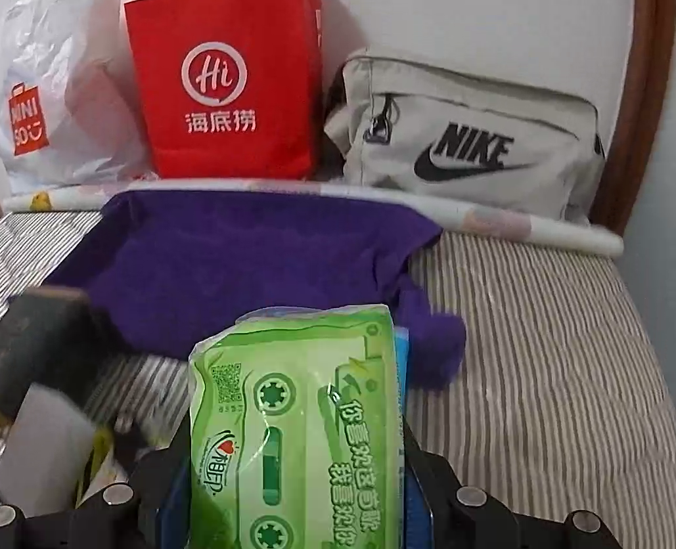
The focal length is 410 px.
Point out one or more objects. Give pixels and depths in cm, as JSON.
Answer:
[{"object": "green tissue pack", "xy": [293, 458], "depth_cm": 8.1}]

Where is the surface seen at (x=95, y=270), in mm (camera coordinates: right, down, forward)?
(-249, -9, 366)

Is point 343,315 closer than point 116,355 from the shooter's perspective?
Yes

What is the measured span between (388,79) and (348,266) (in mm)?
236

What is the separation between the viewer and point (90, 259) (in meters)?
0.364

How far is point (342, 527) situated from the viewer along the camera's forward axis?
0.239ft

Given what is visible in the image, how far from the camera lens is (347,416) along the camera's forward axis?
0.086 m

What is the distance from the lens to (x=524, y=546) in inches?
2.43

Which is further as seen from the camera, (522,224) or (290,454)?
(522,224)

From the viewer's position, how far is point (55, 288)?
0.270 metres

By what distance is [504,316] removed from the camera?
1.177 feet

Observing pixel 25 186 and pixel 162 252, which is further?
pixel 25 186

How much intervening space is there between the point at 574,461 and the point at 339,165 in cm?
46.7

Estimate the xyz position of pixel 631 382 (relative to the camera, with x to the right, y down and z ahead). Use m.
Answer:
(0.284, 0.092, 0.301)

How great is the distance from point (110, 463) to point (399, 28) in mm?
592

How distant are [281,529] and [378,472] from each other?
0.024m

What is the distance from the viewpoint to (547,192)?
0.439 m

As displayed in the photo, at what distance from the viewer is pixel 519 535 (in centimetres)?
6.0
